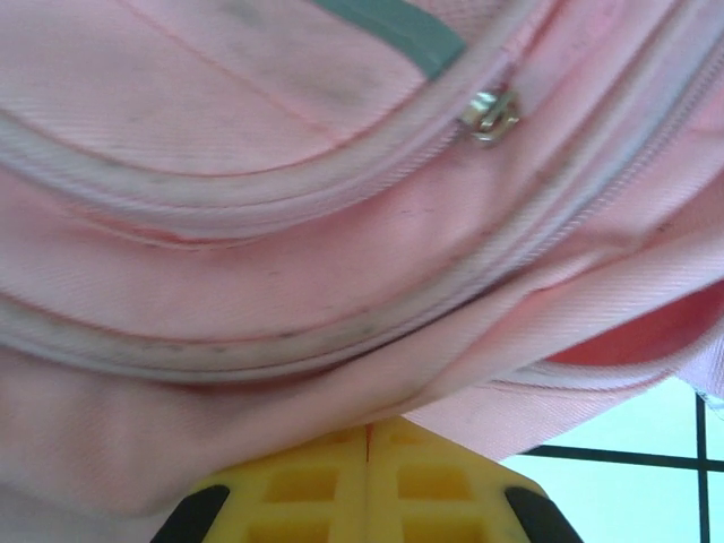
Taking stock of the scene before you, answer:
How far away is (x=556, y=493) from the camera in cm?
15.2

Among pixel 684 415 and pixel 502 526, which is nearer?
pixel 502 526

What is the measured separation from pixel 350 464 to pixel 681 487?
153 mm

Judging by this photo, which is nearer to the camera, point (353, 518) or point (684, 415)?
point (353, 518)

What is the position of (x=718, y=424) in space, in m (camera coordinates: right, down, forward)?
(0.133, 0.056, 0.165)

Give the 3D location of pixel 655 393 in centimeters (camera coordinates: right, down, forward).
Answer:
(10.9, 4.4, 16.3)

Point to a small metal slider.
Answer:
[493, 113]

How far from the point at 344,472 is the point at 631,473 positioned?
0.138 metres

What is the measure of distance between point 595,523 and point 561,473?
0.79 inches

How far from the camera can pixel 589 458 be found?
0.156 m

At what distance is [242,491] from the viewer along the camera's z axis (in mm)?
63

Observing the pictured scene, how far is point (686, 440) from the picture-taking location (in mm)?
161

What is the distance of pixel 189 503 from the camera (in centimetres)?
6.0

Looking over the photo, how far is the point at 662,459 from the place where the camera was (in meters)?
0.159

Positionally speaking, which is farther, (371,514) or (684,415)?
(684,415)

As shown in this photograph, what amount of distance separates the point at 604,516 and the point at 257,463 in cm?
14.0

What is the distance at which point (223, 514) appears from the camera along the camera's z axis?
58 mm

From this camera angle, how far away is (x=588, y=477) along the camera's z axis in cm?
15.4
